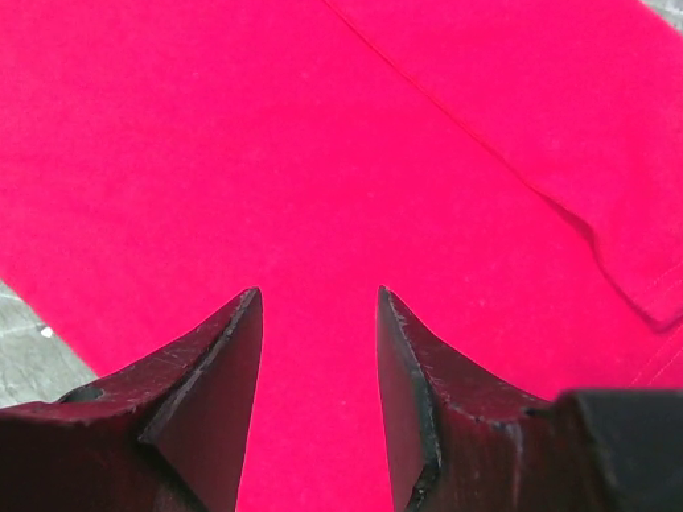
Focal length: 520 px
Q: From where this photo was taken, how far away is pixel (x=577, y=70)? Answer in a sentence.
A: Its depth is about 27.1 cm.
Q: Give me the range from the camera to pixel (x=362, y=267). Tell me briefly.
A: 29.0 cm from the camera.
Q: Find the distance between pixel (x=164, y=511) and the camera. Answer in a sentence.
A: The camera is 7.1 cm from pixel (x=164, y=511).
